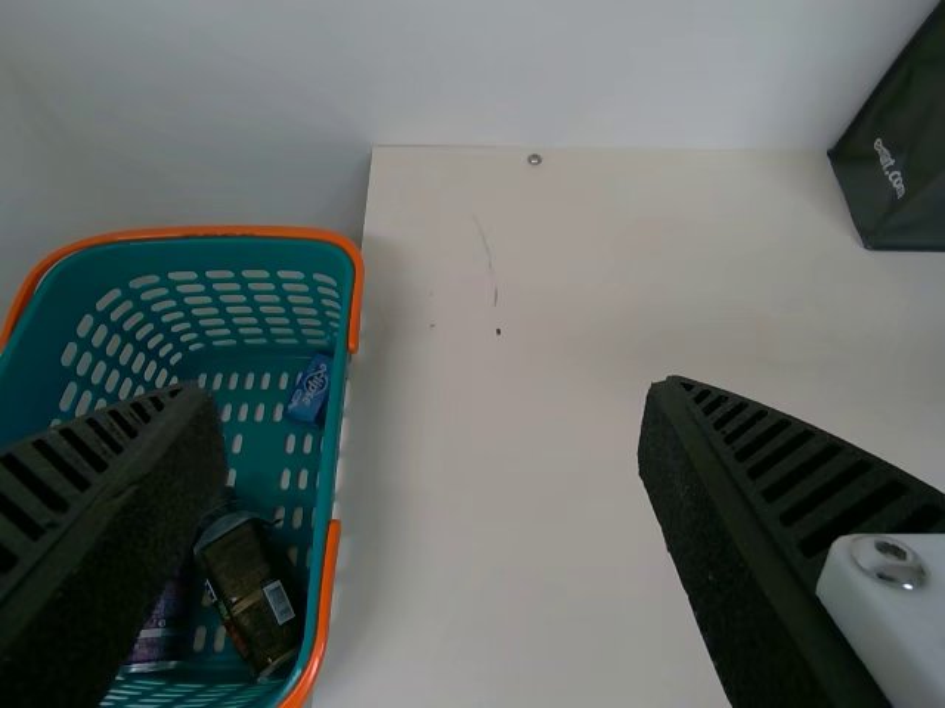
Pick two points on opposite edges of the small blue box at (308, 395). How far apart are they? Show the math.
True span ≈ 7.6 cm
Edge pixels: (301, 421), (320, 354)
Span in the image = √((320 − 301)² + (421 − 354)²) = 70 px
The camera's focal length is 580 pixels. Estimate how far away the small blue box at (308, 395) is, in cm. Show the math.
Depth = focal length × true span / span in the image = 580 × 7.6 / 70 = 63.0 cm
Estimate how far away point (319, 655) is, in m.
0.34
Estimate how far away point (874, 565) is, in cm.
6.2
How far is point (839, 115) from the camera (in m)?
0.57
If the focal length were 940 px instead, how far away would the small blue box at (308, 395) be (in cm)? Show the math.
Depth = focal length × true span / span in the image = 940 × 7.6 / 70 = 102.1 cm
